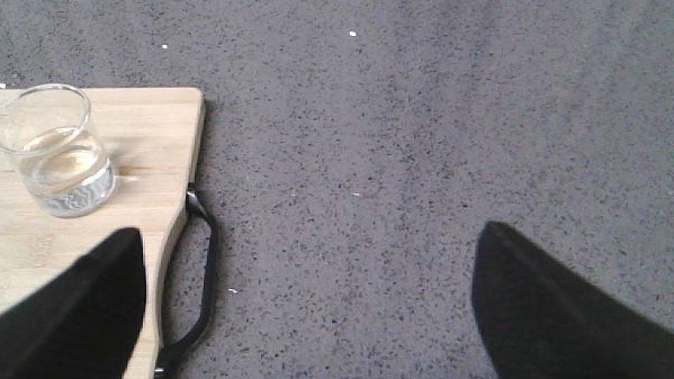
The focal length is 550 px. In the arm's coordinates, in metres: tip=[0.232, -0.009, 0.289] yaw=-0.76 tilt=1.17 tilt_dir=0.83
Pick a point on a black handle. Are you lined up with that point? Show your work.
Black handle: pixel (170, 353)
Going straight down, the gripper lands: below the picture
Gap right in the picture ≈ -0.078 m
Gap up in the picture ≈ 0.050 m
Picture right, in the arm's axes = (cos(yaw), sin(yaw)) = (cos(-0.76), sin(-0.76)) = (0.725, -0.689)
Picture up, in the arm's axes = (-sin(yaw), cos(yaw)) = (0.689, 0.725)
Move = gap right * picture right + gap up * picture up = -0.078 * (0.725, -0.689) + 0.050 * (0.689, 0.725) = (-0.022, 0.090) m
Goal = tip + move = (0.232, -0.009) + (-0.022, 0.090) = (0.210, 0.081) m
Distance to move = sqrt((-0.022)^2 + 0.090^2) = 0.093 m
Lined up (within 0.02 m)? 0.093 >= 0.02, so no
